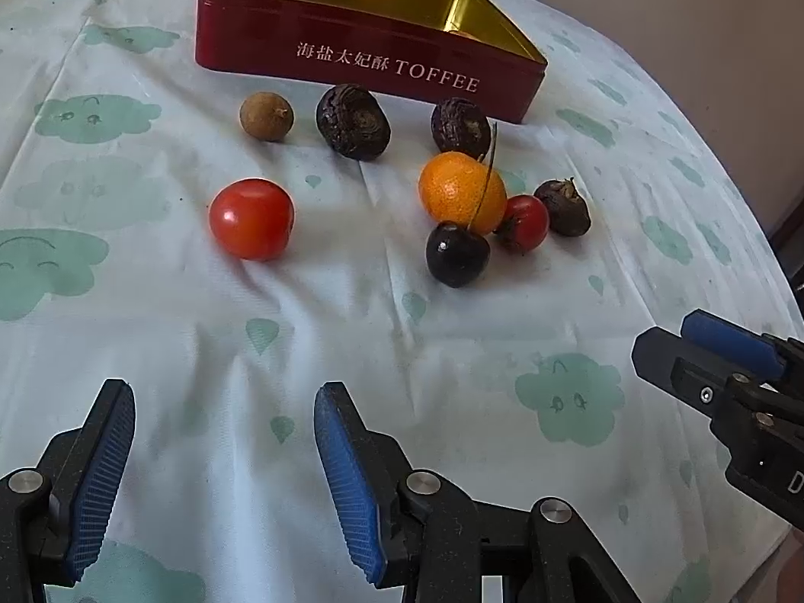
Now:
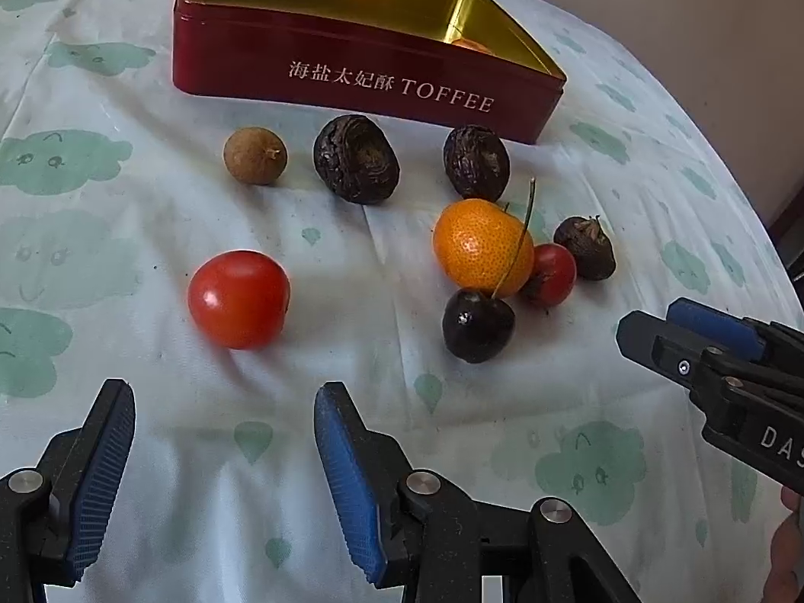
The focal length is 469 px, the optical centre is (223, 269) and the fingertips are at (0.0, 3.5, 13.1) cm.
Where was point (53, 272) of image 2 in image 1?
[93, 202]
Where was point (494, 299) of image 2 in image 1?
[470, 231]
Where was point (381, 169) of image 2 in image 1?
[373, 129]
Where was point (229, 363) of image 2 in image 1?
[242, 272]
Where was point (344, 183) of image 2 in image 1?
[341, 139]
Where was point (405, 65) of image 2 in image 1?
[399, 48]
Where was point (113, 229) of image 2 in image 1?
[144, 170]
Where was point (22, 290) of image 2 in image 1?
[65, 216]
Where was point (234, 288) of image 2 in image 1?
[247, 207]
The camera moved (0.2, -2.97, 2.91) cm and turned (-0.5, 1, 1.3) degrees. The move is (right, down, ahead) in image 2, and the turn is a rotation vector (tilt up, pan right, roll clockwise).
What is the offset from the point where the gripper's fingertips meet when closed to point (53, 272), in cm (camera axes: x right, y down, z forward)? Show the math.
Same point in image 1: (93, 202)
Lens distortion: small
Corrected for the turn = (93, 202) rotated by (0.5, -1, -1.3) degrees = (82, 201)
Shift in y = 201 - 272 = -71 px
Pixels from centre = 201 - 269 = -68 px
Depth = (focal length * move down - pixels from centre * move ahead) / shift = (469 * (-2.97) - (-68) * 2.91) / (-71) = (-1392.93 - (-197.88)) / (-71) = -1195.05 / (-71) = 16.8 cm
Right of the camera ~ -6.4 cm
Down from the camera ~ 0.1 cm
From the fingertips = (right, down, depth) - fingertips = (-6.4, 0.1, 16.8) - (0.0, 3.5, 13.1) = (-6.4, -3.4, 3.7) cm
Is that point where the fingertips would close? no
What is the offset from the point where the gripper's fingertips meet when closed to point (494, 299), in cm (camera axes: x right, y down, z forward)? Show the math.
Same point in image 1: (470, 231)
Lens distortion: too large to triangulate
Depth ~ 14.5 cm
Right of the camera ~ 9.5 cm
Down from the camera ~ 1.0 cm
From the fingertips = (right, down, depth) - fingertips = (9.5, 1.0, 14.5) - (0.0, 3.5, 13.1) = (9.5, -2.5, 1.4) cm
Is that point where the fingertips would close? no
